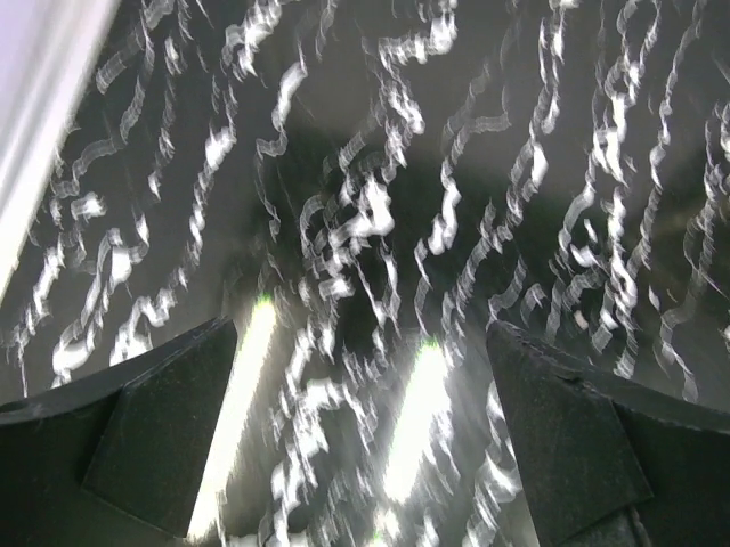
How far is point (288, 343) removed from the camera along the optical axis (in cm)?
31.9

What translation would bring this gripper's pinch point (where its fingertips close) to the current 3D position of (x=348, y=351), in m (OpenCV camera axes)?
(-0.011, 0.034, 0.171)

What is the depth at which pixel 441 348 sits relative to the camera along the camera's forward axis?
0.323 m

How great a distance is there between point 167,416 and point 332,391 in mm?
223

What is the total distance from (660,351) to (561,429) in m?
0.291

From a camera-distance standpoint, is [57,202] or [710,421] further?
[57,202]

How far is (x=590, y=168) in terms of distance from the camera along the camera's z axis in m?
0.339

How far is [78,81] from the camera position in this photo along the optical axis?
13.00 inches

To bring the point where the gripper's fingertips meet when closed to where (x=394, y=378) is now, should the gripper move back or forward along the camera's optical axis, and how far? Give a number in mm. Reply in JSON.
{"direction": "forward", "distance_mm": 170}

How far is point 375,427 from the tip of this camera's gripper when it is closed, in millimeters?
189

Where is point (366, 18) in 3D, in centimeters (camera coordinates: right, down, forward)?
(0.0, -20.2, 34.3)

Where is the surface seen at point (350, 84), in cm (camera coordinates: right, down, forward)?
(-1.2, -14.7, 33.8)

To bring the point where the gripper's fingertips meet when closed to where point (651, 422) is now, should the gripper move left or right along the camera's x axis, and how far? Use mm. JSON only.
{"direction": "right", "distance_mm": 48}

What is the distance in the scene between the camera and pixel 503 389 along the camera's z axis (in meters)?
0.138

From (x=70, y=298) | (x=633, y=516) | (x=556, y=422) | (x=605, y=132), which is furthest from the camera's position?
(x=605, y=132)

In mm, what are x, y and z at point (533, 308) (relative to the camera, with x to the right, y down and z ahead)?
(123, 23, 328)

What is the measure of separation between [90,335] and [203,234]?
0.352ft

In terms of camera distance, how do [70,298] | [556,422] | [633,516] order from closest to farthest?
[633,516]
[556,422]
[70,298]

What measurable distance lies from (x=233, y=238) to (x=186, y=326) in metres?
0.071

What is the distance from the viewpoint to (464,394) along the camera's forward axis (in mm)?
320

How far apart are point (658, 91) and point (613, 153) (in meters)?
0.065

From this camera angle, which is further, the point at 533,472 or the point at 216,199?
the point at 216,199

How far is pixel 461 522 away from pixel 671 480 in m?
0.290

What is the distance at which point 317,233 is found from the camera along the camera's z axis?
12.86 inches

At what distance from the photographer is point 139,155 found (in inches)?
12.87

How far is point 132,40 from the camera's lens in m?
0.335

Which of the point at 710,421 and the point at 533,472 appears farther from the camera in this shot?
the point at 533,472
